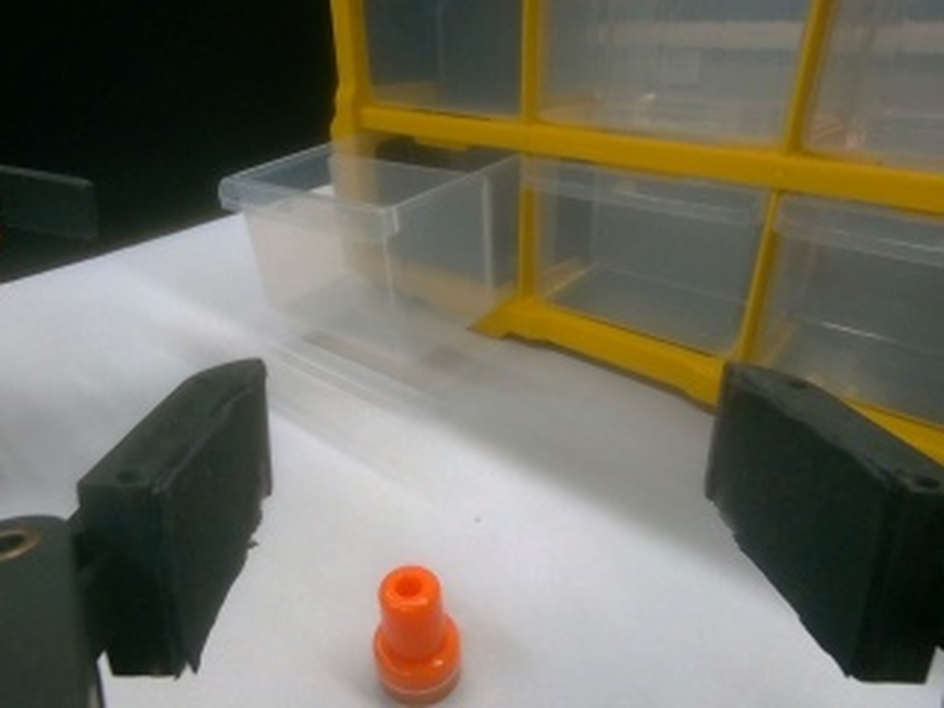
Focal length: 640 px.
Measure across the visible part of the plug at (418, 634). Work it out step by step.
True size ≈ 2.5 cm
Edge pixels: (376, 634), (458, 634)
Size in the image = 458 - 376 = 82 px
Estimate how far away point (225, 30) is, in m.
0.556
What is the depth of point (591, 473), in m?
0.274
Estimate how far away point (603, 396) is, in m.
0.322
